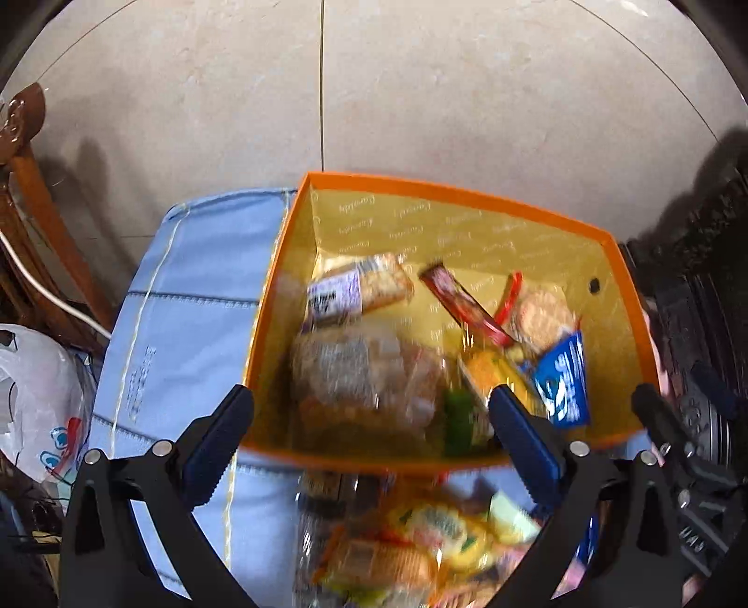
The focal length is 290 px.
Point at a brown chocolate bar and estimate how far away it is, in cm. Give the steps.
Pixel: (463, 304)
Edges: (455, 320), (477, 300)
Apparent size = √((477 - 455)² + (320 - 300)²) = 30 px
True size ≈ 3.1 cm
Distance = focal length · true size / apparent size = 290 · 3.1 / 30 = 30.0 cm
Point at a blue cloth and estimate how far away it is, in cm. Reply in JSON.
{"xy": [187, 328], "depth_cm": 26.6}
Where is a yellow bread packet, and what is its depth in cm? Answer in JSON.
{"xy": [496, 374], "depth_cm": 20.3}
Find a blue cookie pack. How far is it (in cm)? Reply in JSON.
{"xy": [564, 379], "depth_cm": 21.9}
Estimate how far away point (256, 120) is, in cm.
23.2
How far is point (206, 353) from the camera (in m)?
0.258
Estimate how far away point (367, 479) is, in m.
0.200
